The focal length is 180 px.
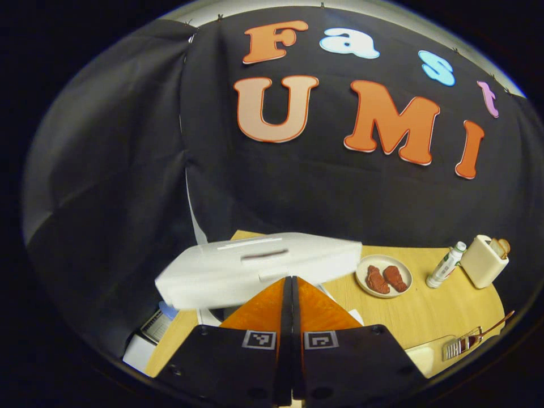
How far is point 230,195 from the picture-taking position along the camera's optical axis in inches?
30.09

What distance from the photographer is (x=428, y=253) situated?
0.518m

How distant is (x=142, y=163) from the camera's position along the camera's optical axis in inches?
20.28

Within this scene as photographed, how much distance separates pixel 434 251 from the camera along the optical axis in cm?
52.0

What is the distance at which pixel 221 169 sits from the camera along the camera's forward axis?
721mm

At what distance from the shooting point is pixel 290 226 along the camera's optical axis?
72.1cm

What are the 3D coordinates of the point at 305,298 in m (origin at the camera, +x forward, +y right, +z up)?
(0.103, 0.021, -0.071)

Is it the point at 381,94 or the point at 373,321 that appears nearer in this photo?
the point at 373,321

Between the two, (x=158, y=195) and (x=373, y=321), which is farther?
(x=158, y=195)

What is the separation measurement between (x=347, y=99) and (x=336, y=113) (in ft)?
0.233

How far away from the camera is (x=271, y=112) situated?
0.546 meters

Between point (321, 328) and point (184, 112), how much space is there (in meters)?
0.845

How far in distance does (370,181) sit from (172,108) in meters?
0.853

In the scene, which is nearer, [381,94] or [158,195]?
[381,94]

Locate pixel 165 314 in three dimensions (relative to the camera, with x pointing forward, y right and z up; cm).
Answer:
(62.8, -55.9, -62.2)

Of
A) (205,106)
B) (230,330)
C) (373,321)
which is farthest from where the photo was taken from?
(205,106)

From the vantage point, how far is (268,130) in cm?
57.6

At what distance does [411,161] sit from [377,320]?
22.32 inches

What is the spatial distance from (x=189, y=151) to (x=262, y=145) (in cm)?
33.0

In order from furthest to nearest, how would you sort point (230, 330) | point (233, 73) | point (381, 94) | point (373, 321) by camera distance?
point (233, 73) → point (381, 94) → point (373, 321) → point (230, 330)

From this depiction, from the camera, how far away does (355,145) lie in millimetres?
513

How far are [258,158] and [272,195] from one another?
0.541 ft

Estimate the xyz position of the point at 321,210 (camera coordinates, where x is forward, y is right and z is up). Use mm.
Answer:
(650, 183, -28)
